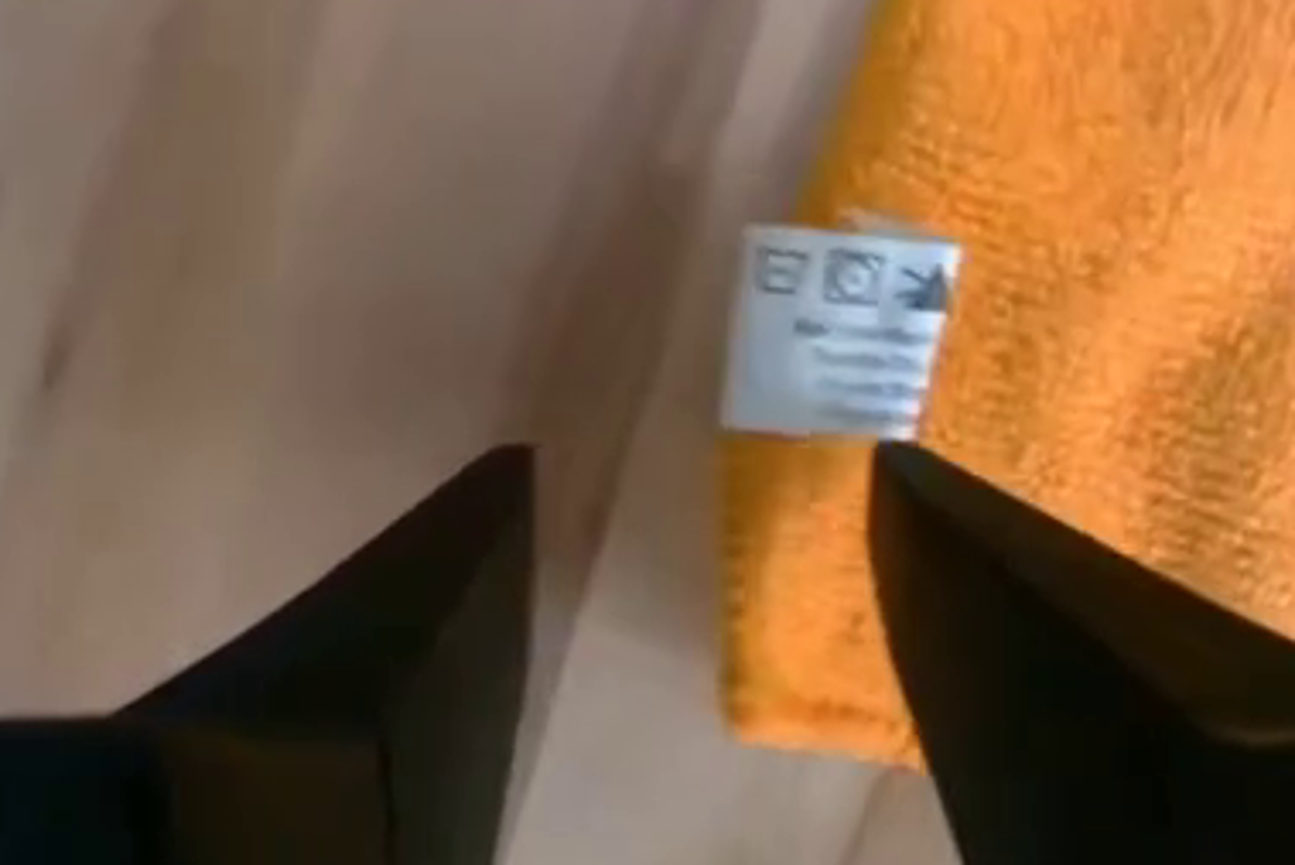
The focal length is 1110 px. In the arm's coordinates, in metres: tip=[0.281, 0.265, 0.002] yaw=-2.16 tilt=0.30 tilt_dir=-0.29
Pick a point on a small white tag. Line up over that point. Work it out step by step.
Small white tag: at (845, 295)
Spot straight below the gripper: (717, 473)
Offset right in the picture: about 0.012 m
Offset up in the picture: about 0.019 m
Picture right, in the arm's axes = (cos(yaw), sin(yaw)) = (cos(-2.16), sin(-2.16)) = (-0.556, -0.831)
Picture up, in the arm's axes = (-sin(yaw), cos(yaw)) = (0.831, -0.556)
Move = offset right * picture right + offset up * picture up = 0.012 * (-0.556, -0.831) + 0.019 * (0.831, -0.556) = (0.009, -0.021) m
Target = tip + move = (0.281, 0.265) + (0.009, -0.021) = (0.290, 0.244) m
Length of the move = sqrt(0.009^2 + (-0.021)^2) = 0.023 m
Lined up before moving (within 0.02 m)? 0.023 >= 0.02, so no
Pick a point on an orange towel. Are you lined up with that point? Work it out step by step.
Orange towel: at (1269, 90)
Spot straight below the gripper: (717, 473)
Offset right in the picture: about 0.055 m
Offset up in the picture: about 0.039 m
Picture right, in the arm's axes = (cos(yaw), sin(yaw)) = (cos(-2.16), sin(-2.16)) = (-0.556, -0.831)
Picture up, in the arm's axes = (-sin(yaw), cos(yaw)) = (0.831, -0.556)
Move = offset right * picture right + offset up * picture up = 0.055 * (-0.556, -0.831) + 0.039 * (0.831, -0.556) = (0.002, -0.067) m
Target = tip + move = (0.281, 0.265) + (0.002, -0.067) = (0.283, 0.198) m
Length of the move = sqrt(0.002^2 + (-0.067)^2) = 0.067 m
Lined up (within 0.02 m)? 0.067 >= 0.02, so no
